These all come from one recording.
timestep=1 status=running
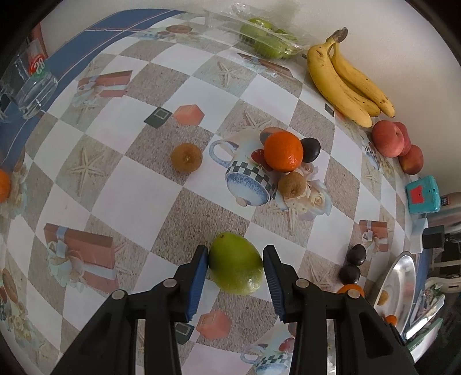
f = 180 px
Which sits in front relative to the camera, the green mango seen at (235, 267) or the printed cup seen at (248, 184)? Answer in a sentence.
The green mango is nearer.
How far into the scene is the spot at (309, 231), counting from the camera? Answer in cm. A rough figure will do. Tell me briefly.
About 17 centimetres.
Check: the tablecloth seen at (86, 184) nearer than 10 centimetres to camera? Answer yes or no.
No.
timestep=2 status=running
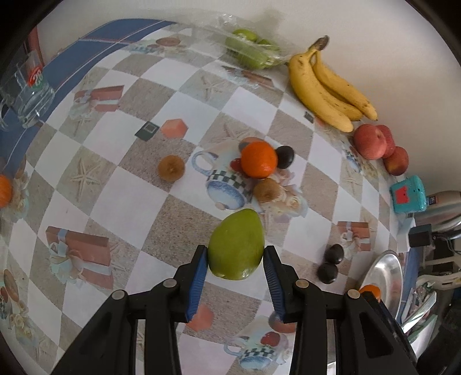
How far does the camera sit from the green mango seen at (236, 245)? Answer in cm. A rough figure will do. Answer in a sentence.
It's about 11 centimetres away.
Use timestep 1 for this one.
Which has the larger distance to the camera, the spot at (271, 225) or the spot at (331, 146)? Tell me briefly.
The spot at (331, 146).
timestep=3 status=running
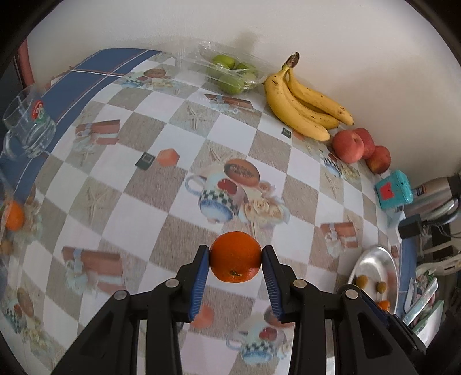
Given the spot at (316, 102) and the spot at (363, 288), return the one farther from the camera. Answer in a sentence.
It's the spot at (316, 102).
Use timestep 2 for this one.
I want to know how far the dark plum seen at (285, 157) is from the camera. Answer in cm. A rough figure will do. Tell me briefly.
Depth: 19 centimetres.
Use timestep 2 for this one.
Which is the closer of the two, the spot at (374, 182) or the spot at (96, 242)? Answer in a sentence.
The nearer one is the spot at (96, 242).
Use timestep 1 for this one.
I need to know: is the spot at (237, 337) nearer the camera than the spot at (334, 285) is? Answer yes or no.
Yes.
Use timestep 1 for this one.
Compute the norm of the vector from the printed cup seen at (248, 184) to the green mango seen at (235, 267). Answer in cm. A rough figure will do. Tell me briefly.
Estimated: 8 centimetres.
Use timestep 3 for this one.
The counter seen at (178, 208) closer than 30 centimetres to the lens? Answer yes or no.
Yes.
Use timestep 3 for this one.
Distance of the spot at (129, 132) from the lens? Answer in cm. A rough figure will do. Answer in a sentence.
I'd say 22 centimetres.
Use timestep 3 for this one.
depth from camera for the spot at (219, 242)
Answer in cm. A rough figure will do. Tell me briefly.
Depth: 13 centimetres.
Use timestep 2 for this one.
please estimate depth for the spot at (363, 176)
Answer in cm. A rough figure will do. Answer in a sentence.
I'd say 27 centimetres.
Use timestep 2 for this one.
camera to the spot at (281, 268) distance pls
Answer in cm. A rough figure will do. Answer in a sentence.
That's 9 centimetres.
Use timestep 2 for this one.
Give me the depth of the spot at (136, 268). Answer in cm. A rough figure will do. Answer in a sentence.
It's roughly 14 centimetres from the lens.
